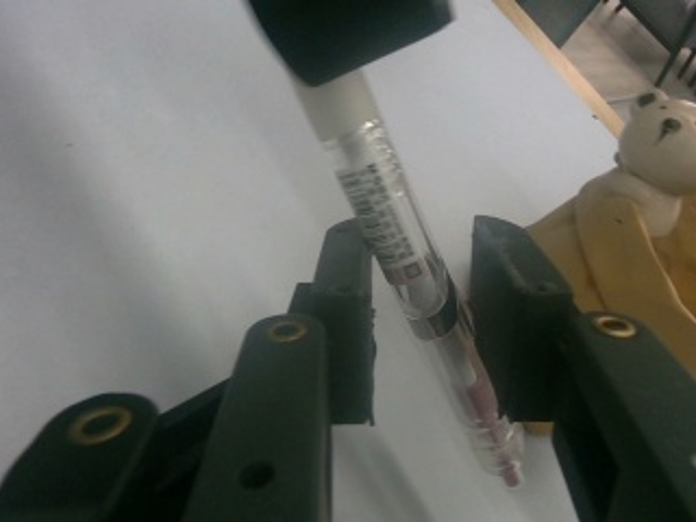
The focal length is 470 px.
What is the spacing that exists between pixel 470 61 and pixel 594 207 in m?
0.21

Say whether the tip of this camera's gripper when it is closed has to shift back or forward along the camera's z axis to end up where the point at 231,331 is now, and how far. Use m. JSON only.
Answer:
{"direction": "forward", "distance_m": 0.033}

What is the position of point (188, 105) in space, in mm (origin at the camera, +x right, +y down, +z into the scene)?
(-60, -59, 185)

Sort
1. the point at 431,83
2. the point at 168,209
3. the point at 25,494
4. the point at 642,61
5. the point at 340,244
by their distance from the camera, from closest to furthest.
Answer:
the point at 25,494, the point at 340,244, the point at 168,209, the point at 431,83, the point at 642,61

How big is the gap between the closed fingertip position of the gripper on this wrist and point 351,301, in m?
0.04

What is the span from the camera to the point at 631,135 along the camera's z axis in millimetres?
123

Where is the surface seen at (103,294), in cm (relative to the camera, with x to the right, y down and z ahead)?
(-6.7, 0.9, 13.5)

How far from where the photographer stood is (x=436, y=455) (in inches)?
5.80

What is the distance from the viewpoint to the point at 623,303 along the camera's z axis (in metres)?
0.12

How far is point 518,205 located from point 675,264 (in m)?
0.09

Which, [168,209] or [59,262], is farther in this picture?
[168,209]

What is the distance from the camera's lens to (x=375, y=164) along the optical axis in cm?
7.6

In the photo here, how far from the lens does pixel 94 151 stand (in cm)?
15.9

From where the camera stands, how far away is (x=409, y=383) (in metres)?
0.16

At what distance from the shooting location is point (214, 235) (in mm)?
159

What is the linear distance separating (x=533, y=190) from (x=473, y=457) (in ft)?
0.52

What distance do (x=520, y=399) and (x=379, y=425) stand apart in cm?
7.4

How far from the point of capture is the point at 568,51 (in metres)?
2.35

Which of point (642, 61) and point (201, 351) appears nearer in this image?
point (201, 351)

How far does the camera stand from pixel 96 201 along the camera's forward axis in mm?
150

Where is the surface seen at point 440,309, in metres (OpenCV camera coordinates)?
(0.018, 0.009, 0.090)

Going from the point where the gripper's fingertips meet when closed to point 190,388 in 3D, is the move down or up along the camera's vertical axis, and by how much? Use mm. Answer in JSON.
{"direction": "down", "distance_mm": 28}

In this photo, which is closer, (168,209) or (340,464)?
(340,464)

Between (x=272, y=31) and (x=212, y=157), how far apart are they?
0.390 feet

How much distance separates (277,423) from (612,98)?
2.70 m

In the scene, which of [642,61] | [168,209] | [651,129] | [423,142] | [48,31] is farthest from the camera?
[642,61]

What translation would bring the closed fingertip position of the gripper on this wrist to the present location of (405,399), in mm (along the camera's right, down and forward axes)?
(1, 39, 43)
